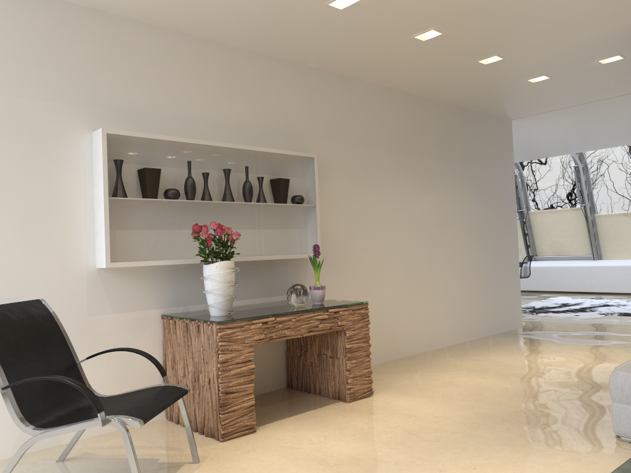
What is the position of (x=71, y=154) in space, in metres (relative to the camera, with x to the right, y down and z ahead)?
(-1.62, -0.54, 3.62)

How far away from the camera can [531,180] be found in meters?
12.8

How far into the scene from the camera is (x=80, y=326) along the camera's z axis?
11.8 feet

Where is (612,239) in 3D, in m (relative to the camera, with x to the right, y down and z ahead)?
(6.44, 0.07, 11.86)

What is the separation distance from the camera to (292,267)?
485 cm

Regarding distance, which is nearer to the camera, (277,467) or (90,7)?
(277,467)

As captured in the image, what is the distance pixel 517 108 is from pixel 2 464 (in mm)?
6575

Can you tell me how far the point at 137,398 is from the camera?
9.29 ft

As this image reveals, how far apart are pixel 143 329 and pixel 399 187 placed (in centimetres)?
317

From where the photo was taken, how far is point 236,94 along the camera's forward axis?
4.54m

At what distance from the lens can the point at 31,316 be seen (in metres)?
3.00

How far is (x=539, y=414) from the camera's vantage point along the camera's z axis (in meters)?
3.71

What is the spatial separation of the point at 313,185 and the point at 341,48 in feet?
3.94

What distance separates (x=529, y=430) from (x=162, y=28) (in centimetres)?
378

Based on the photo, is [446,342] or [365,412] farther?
[446,342]

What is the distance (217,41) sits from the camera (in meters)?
4.43

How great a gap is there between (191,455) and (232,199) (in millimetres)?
1888

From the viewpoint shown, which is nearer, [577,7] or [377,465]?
[377,465]

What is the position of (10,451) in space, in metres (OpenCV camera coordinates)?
(-1.84, 1.29, 3.29)

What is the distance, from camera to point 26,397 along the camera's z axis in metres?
2.66

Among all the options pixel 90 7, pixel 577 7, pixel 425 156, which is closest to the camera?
pixel 90 7

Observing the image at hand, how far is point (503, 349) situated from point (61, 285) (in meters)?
4.59

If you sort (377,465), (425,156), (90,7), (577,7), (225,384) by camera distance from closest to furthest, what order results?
(377,465)
(225,384)
(90,7)
(577,7)
(425,156)
